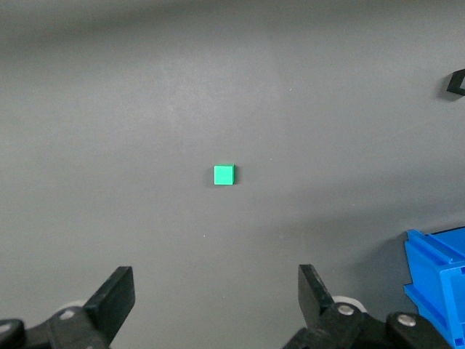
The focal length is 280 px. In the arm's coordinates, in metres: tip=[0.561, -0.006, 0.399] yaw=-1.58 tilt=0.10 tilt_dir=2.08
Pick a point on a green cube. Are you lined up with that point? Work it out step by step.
Green cube: at (223, 171)
Going straight down, the gripper lands at: (247, 180)
Gap right in the picture ≈ -0.047 m
Gap up in the picture ≈ 0.021 m
Picture right, in the arm's axes = (cos(yaw), sin(yaw)) = (cos(-1.58), sin(-1.58)) = (-0.009, -1.000)
Picture up, in the arm's axes = (-sin(yaw), cos(yaw)) = (1.000, -0.009)
Move = gap right × picture right + gap up × picture up = -0.047 × (-0.009, -1.000) + 0.021 × (1.000, -0.009) = (0.021, 0.047) m
Goal = tip + move = (0.561, -0.006) + (0.021, 0.047) = (0.582, 0.041) m
Length of the move = √(0.021² + 0.047²) = 0.051 m
Lined up (within 0.02 m)? 0.051 ≥ 0.02, so no
